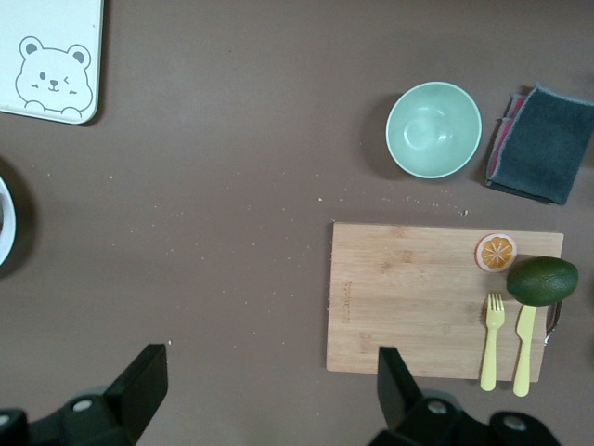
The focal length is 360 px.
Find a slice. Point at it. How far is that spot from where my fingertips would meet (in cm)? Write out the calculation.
Where the fingertips would meet: pixel (275, 355), depth ~ 16.4 cm
Slice: pixel (496, 253), depth ~ 51.4 cm
Forward = object depth - fingertip depth = 51.4 - 16.4 = 35.0 cm
Right of the fingertips ~ 29.4 cm
Down from the fingertips ~ -1.9 cm
Straight-line distance = sqrt(forward**2 + right**2 + down**2) = sqrt(35.0**2 + 29.4**2 + (-1.9)**2) = 45.7 cm
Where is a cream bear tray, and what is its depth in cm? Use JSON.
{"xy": [50, 37], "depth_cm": 51.4}
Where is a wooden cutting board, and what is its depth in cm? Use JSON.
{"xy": [409, 287], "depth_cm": 53.4}
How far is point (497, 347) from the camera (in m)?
0.543
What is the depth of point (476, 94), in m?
0.494
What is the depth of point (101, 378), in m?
0.613
